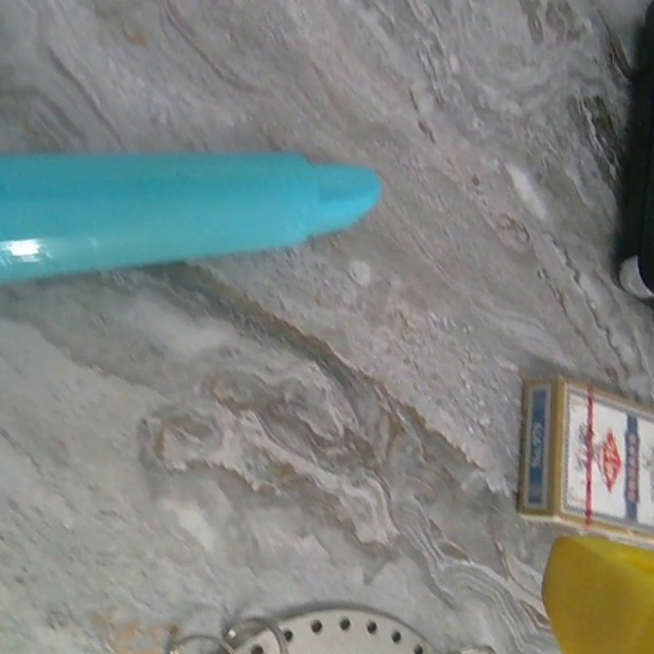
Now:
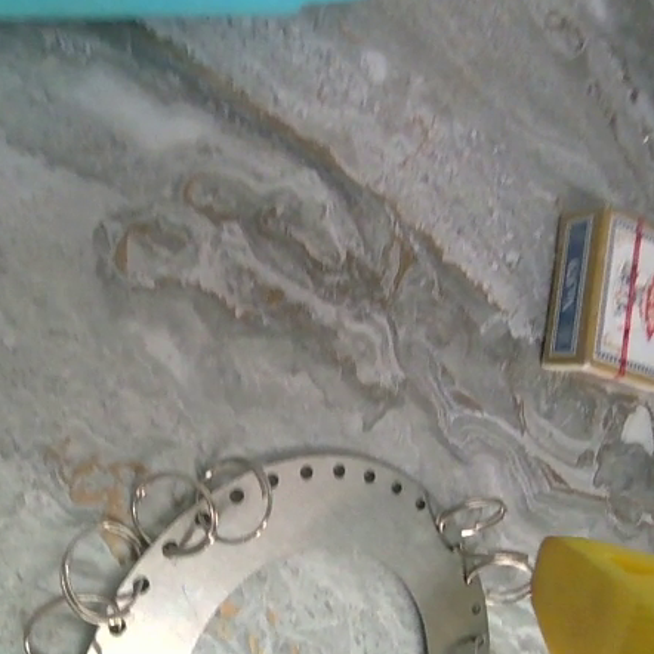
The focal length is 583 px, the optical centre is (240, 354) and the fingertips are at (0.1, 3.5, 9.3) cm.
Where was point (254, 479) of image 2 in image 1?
[272, 635]
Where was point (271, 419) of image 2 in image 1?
[285, 579]
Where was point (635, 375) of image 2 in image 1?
[600, 523]
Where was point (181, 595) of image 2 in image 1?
out of view
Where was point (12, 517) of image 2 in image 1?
out of view
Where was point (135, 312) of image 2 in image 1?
[170, 492]
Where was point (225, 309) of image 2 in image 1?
[244, 485]
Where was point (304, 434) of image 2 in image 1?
[313, 591]
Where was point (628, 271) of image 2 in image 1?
[584, 432]
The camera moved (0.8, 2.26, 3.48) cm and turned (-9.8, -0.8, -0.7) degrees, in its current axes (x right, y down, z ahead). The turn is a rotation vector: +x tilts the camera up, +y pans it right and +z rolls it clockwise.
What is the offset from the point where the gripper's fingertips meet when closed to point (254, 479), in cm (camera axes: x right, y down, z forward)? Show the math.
In image 1: (272, 635)
Lens distortion: small
Without the rotation = (272, 635) rotated by (9.8, 0.8, 0.7) degrees = (275, 521)
Shift in y = 521 - 479 = 42 px
Pixels from centre = 521 - 354 = 167 px
Depth = (focal length × move down - pixels from centre × move ahead) / shift = (583 × 2.26 - 167 × 3.48) / 42 = (1317.58 - 581.16) / 42 = 736.42 / 42 = 17.5 cm
Right of the camera = (x - centre x) × depth / focal length = (254 - 240) × 17.5 / 583 = 0.4 cm
Down from the camera = (y - centre y) × depth / focal length = (479 - 354) × 17.5 / 583 = 3.8 cm
From the fingertips = (right, down, depth) - fingertips = (0.4, 3.8, 17.5) - (0.1, 3.5, 9.3) = (0.3, 0.3, 8.2) cm
Between the fingers? no
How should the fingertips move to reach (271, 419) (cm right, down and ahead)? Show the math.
In image 1: (285, 579)
Lens distortion: small
Without the rotation = (285, 579) rotated by (9.8, 0.8, 0.7) degrees = (289, 471)
Shift in y = 471 - 419 = 52 px
Pixels from centre = 471 - 354 = 117 px
Depth = (focal length × move down - pixels from centre × move ahead) / shift = (583 × 2.26 - 117 × 3.48) / 52 = (1317.58 - 407.16) / 52 = 910.42 / 52 = 17.5 cm
Right of the camera = (x - centre x) × depth / focal length = (271 - 240) × 17.5 / 583 = 0.9 cm
Down from the camera = (y - centre y) × depth / focal length = (419 - 354) × 17.5 / 583 = 2.0 cm
From the fingertips = (right, down, depth) - fingertips = (0.9, 2.0, 17.5) - (0.1, 3.5, 9.3) = (0.8, -1.5, 8.2) cm
Between the fingers? no
